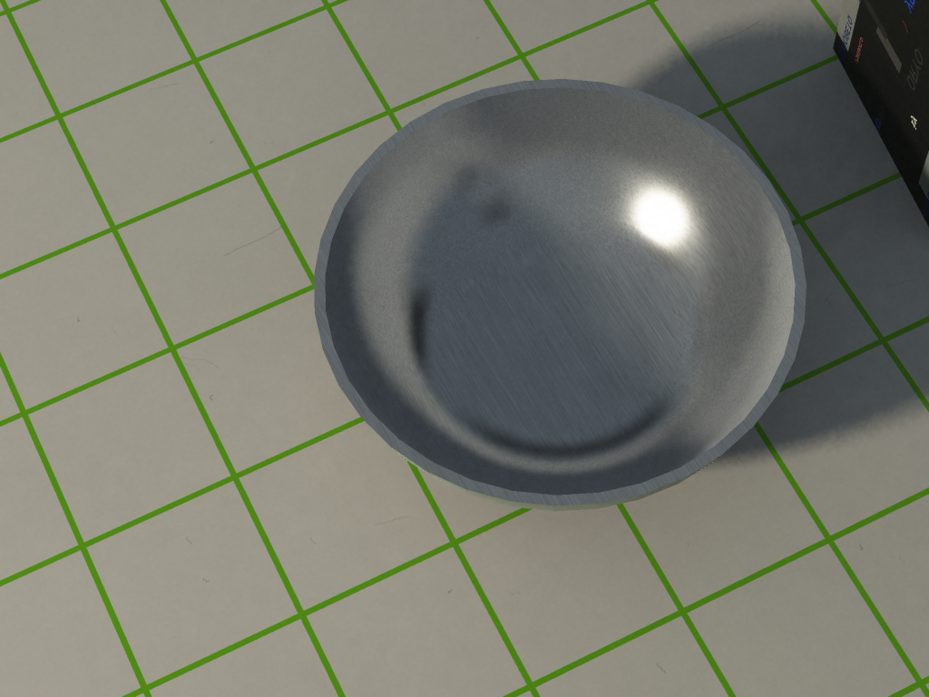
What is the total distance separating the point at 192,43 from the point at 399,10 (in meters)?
0.066

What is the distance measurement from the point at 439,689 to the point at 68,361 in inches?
5.77

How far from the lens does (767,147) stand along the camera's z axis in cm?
60.5

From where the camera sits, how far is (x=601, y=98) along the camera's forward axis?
566 mm

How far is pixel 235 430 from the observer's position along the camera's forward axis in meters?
0.565

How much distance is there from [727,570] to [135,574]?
16.1 centimetres

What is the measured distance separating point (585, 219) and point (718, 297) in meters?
0.048

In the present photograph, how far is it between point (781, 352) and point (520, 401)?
7.8 centimetres

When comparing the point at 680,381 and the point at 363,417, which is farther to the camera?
the point at 680,381

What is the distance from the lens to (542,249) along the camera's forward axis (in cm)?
58.5

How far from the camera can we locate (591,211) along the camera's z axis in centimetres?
58.3

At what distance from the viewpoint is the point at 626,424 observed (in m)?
0.557

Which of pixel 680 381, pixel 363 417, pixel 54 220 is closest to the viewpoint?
pixel 363 417

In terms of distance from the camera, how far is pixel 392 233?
0.568 m

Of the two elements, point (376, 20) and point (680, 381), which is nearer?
point (680, 381)

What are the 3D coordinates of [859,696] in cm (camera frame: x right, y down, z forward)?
(10.3, 9.1, 52.3)

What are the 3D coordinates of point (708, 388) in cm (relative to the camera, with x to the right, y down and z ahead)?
(6.8, 1.1, 55.3)

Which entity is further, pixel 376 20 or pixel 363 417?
pixel 376 20

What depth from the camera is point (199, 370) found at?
0.574 metres

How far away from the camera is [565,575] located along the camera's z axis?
21.31 inches

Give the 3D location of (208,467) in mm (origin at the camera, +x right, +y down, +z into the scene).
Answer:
(-72, 33, 559)

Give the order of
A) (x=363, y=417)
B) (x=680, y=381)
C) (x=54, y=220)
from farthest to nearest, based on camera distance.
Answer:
(x=54, y=220) > (x=680, y=381) > (x=363, y=417)

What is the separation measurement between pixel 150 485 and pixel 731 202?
181 millimetres
